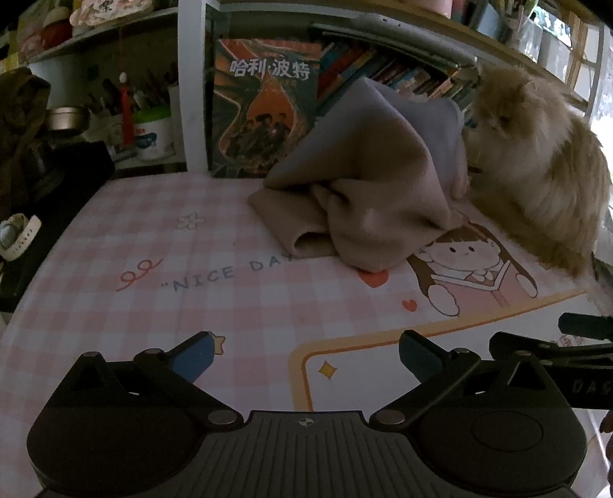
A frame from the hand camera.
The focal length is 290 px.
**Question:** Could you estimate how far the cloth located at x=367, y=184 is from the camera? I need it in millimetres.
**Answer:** 286

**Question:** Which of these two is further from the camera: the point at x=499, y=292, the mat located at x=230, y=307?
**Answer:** point at x=499, y=292

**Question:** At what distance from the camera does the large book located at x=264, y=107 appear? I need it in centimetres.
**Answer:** 37.0

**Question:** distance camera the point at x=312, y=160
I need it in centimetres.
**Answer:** 33.3

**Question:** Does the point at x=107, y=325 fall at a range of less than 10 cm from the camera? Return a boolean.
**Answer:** false

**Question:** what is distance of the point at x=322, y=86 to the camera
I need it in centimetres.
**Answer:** 44.2

